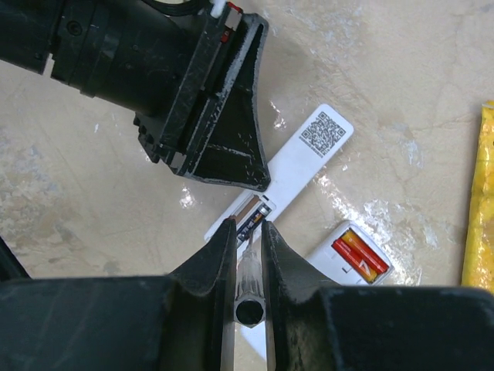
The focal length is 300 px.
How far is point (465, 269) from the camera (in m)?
0.237
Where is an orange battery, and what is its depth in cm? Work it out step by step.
Position in the image: (350, 237)
Endpoints: (345, 233), (384, 272)
Span in pixels = sqrt((384 - 345)**2 + (272 - 233)**2) = 55 px
Real span ~ 4.4 cm
Distance from the camera = focal length * real span / span in pixels = 300 * 4.4 / 55 = 24.0 cm
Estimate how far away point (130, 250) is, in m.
0.278
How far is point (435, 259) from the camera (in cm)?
25.1
